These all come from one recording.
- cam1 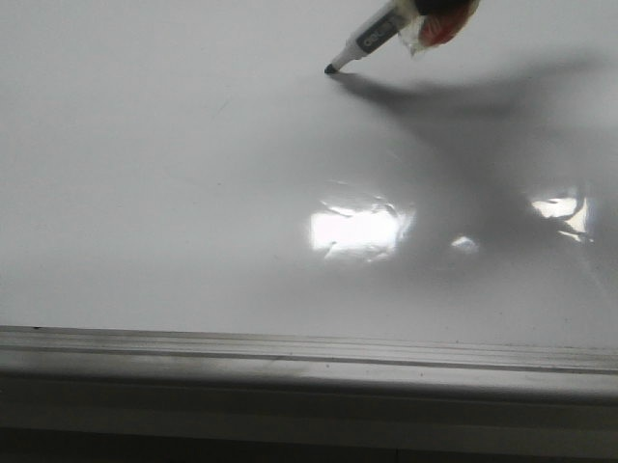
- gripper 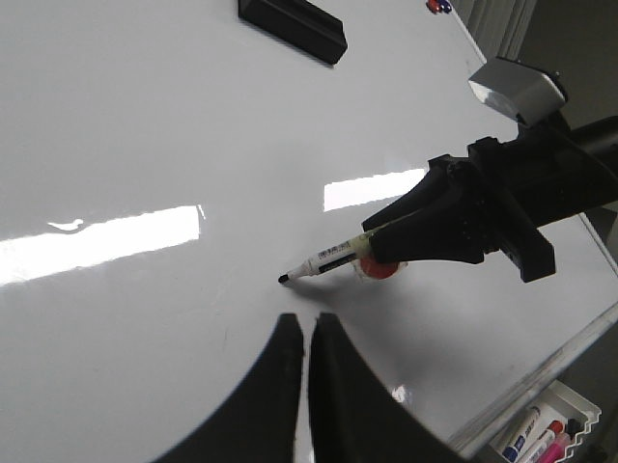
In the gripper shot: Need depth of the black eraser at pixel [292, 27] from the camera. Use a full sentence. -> Relative to the camera, the black eraser at pixel [292, 27] sits at a depth of 0.474m.
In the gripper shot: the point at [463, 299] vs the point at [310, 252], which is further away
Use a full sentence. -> Between the point at [310, 252] and the point at [463, 299], the one that lies farther from the camera is the point at [463, 299].
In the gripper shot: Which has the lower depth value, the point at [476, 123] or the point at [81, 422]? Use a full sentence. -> Comparing the point at [476, 123] with the point at [81, 422], the nearer to the camera is the point at [81, 422].
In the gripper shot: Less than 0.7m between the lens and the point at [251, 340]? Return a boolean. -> True
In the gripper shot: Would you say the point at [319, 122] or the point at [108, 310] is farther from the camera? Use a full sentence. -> Seen from the camera, of the point at [319, 122] and the point at [108, 310] the further one is the point at [319, 122].
